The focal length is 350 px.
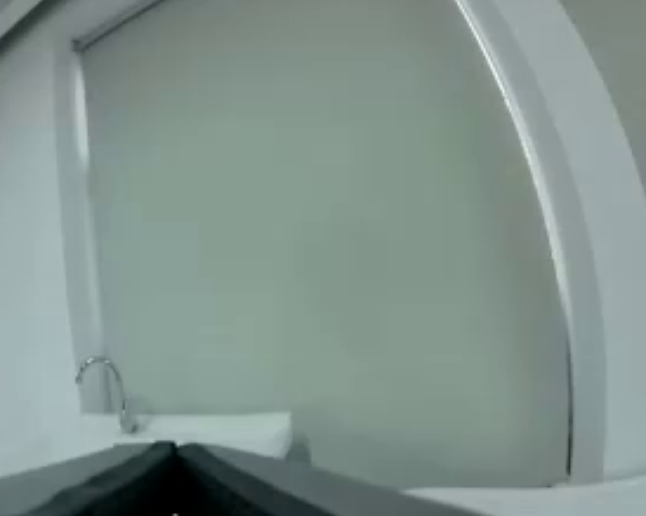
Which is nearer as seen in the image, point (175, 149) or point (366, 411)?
point (366, 411)

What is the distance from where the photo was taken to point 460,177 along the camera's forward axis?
3.788ft

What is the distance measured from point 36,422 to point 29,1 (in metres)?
2.236

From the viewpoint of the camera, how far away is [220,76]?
4.213 feet

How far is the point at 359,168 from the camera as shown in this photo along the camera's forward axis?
1.193 m

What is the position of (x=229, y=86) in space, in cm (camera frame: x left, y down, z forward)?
(31.4, -66.3, 127.7)

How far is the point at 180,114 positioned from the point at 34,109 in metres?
0.857

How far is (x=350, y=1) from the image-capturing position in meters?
1.241

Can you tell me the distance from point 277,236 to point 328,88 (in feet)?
1.787

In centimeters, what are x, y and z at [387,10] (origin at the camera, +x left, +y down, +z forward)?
(-29.0, -86.6, 122.0)

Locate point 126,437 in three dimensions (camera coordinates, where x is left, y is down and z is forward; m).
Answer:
(0.587, 0.592, 0.947)

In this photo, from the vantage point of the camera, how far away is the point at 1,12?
3.857ft

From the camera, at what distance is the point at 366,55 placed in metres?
1.218

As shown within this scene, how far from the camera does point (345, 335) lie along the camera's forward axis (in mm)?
1152

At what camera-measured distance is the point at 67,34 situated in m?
1.390

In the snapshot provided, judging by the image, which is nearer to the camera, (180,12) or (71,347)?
(71,347)

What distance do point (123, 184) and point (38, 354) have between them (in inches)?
34.42

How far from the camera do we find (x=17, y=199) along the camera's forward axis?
4.217ft

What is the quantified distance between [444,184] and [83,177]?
4.753ft

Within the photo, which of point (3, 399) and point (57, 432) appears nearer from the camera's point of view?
point (57, 432)

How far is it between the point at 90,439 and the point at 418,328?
115.2 cm
